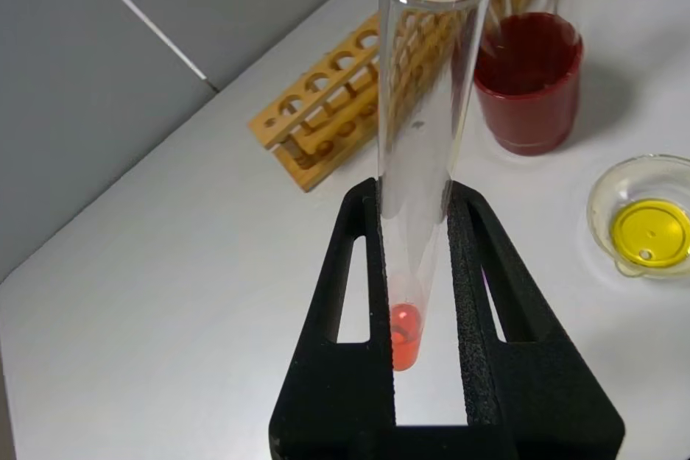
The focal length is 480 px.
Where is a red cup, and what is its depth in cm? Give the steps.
Position in the image: (525, 75)
Endpoints: (520, 154), (534, 12)
Size in pixels = √((534 - 520)² + (154 - 12)²) = 143 px
Real size ≈ 10.9 cm
Depth = focal length × real size / size in pixels = 480 × 10.9 / 143 = 36.6 cm
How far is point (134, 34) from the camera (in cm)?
50.7
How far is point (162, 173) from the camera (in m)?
0.573
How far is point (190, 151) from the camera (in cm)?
57.1
